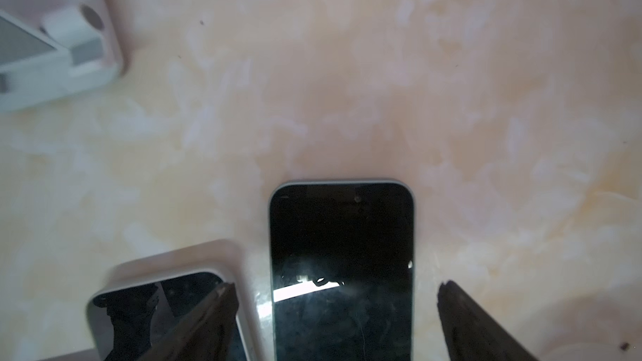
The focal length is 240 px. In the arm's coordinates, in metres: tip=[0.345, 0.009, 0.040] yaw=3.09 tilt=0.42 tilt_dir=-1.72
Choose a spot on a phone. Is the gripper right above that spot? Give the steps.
Phone: at (341, 226)
Going straight down, the gripper lands at: (334, 263)
Offset right in the image ≈ 0.004 m
Offset up in the image ≈ 0.018 m
Image right, in the arm's axes = (cos(yaw), sin(yaw)) = (cos(3.09), sin(3.09)) = (-0.999, 0.052)
Image up, in the arm's axes = (-sin(yaw), cos(yaw)) = (-0.052, -0.999)
Move = offset right * image right + offset up * image up = 0.004 * (-0.999, 0.052) + 0.018 * (-0.052, -0.999) = (-0.005, -0.018) m
Target = tip + move = (0.345, 0.009) + (-0.005, -0.018) = (0.340, -0.009) m
Length of the move = sqrt((-0.005)^2 + (-0.018)^2) = 0.019 m
Lined up (within 0.02 m)? 0.019 < 0.02, so yes
